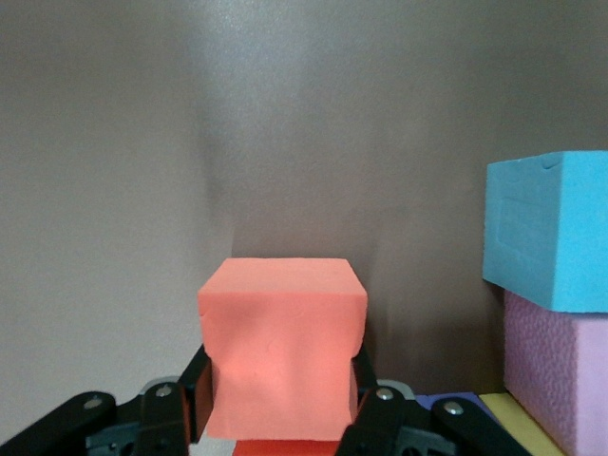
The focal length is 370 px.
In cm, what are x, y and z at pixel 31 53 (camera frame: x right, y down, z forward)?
(-13.9, -9.0, 18.5)

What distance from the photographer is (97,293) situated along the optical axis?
7.80 inches

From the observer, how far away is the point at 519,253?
16.3 centimetres

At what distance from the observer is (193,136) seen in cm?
18.9

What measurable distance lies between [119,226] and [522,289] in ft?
0.65

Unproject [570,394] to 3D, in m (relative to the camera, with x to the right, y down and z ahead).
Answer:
(0.107, 0.066, 0.148)

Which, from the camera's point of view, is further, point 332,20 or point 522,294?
point 332,20

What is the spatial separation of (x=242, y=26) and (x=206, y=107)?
1.74 inches

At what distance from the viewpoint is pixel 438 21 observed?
0.601ft

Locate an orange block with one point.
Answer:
(282, 347)

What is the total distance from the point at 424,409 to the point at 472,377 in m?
0.11

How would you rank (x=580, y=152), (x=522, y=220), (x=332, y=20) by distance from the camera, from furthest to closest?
1. (x=332, y=20)
2. (x=522, y=220)
3. (x=580, y=152)

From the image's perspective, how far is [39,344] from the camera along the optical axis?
0.20 m

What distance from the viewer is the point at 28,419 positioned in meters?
0.21

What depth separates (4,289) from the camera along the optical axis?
0.20 metres

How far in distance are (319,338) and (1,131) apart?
0.19 metres

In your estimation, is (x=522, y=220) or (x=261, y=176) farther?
(x=261, y=176)

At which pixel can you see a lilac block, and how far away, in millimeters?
[562, 381], 152 millimeters

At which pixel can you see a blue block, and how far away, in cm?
(551, 229), 14.1 cm

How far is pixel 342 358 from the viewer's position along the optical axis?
0.14 meters
